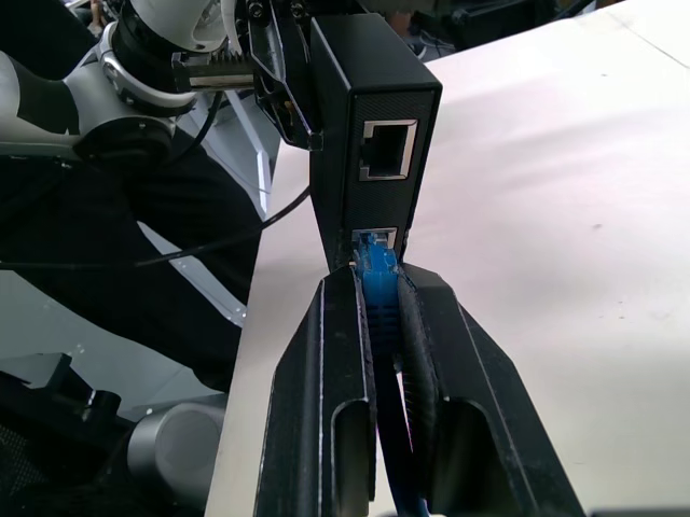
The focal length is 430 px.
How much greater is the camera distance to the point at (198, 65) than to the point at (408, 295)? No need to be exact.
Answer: 3 inches
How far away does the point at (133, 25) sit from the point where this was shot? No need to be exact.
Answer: 9 inches
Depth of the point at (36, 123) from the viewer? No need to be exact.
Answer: 10 inches
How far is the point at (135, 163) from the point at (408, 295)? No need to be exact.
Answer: 12 inches
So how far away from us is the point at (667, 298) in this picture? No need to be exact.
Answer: 8 inches
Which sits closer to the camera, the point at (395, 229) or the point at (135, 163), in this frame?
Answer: the point at (395, 229)
